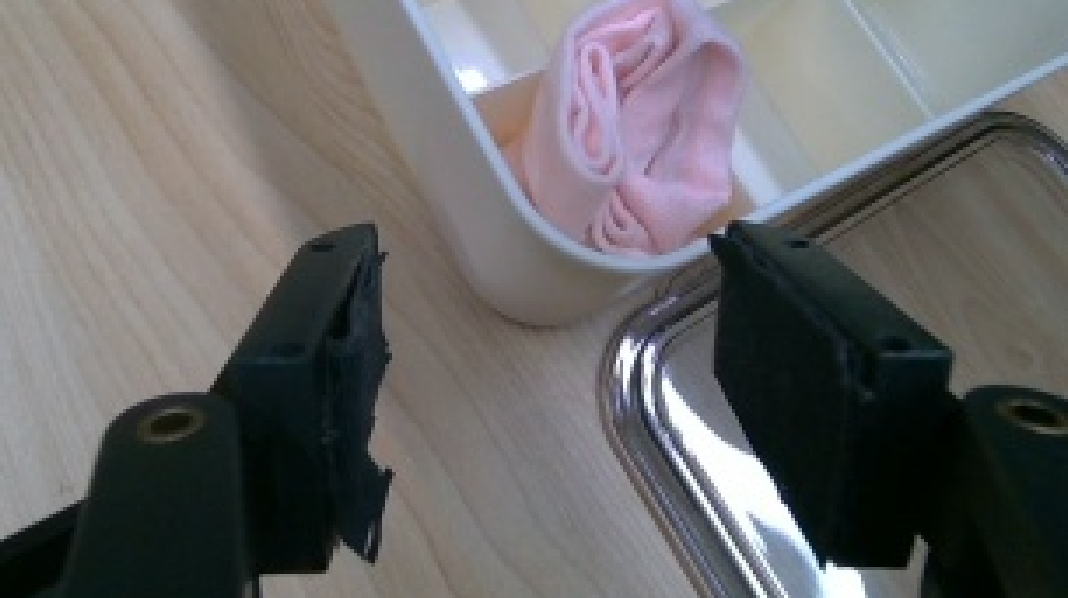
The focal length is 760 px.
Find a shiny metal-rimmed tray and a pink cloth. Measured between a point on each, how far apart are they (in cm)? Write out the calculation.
Shiny metal-rimmed tray: pixel (978, 229), depth ≈ 25.6 cm
Pink cloth: pixel (618, 155), depth ≈ 16.9 cm
Difference in the image plane ≈ 13.9 cm
Depth difference = 25.6 - 16.9 = 8.7 cm
Straight-line distance = √(difference in the image plane² + depth difference²) = √(13.9² + 8.7²) = 16.4 cm
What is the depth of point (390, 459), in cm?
19.7
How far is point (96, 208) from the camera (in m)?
0.206
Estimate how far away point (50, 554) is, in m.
0.063
